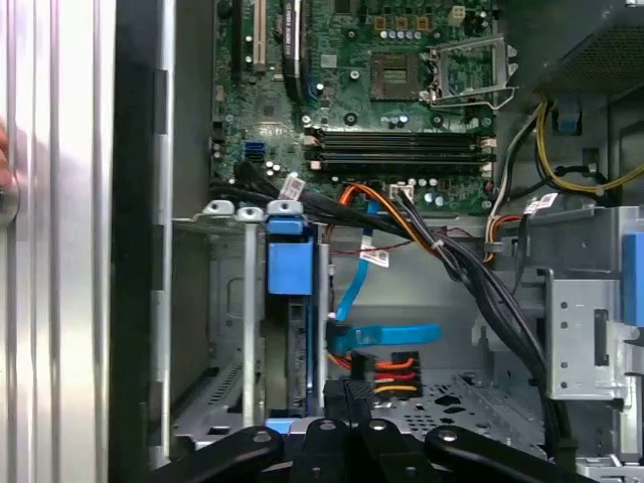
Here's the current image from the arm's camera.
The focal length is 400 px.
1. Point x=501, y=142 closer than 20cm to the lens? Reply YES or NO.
NO.
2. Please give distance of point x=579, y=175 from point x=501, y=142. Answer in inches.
3.0in.
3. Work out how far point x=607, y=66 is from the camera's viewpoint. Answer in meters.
0.275m.
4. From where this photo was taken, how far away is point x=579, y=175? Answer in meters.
0.356m.
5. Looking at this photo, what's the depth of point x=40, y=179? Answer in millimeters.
369mm.
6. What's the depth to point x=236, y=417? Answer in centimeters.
23.3cm.
